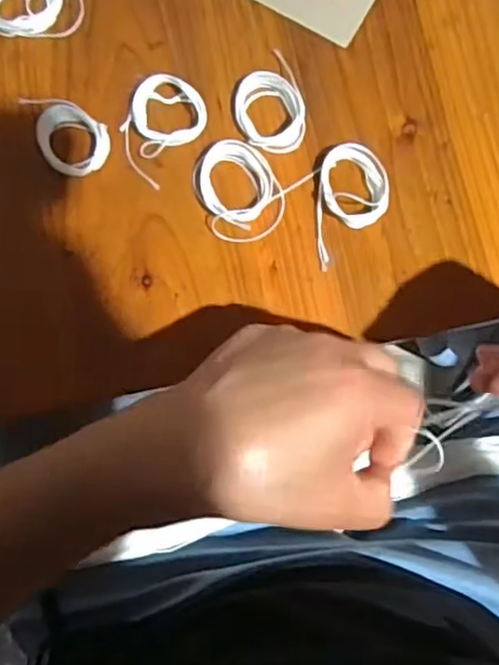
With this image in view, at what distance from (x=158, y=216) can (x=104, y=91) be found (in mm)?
77

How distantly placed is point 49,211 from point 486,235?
233 mm

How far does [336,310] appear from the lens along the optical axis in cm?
34.4

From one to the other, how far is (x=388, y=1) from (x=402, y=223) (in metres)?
0.12

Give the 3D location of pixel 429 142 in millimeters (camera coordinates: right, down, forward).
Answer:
(97, -102, 348)

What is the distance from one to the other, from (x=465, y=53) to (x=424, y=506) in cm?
32.2

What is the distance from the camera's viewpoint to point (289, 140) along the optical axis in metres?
0.35

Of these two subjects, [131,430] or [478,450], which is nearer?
[131,430]

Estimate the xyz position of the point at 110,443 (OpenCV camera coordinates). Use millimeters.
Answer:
(-54, 43, 260)

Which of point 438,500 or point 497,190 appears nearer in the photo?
point 497,190

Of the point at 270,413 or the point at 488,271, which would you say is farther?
the point at 488,271

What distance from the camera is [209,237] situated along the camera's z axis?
1.157 ft

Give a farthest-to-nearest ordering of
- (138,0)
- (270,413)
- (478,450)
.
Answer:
(478,450), (138,0), (270,413)

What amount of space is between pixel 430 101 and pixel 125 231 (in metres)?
0.18

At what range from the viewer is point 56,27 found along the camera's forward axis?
0.37 meters

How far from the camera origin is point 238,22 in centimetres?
36.5

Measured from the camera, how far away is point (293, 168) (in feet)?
1.16

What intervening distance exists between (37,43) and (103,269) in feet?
0.44

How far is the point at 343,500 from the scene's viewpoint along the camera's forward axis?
0.857 ft

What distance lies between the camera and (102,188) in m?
0.36

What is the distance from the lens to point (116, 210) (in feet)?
1.18

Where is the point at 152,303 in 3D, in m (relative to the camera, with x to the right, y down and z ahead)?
(-0.051, -0.016, 0.353)

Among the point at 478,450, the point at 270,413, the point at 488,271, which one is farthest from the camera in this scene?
the point at 478,450
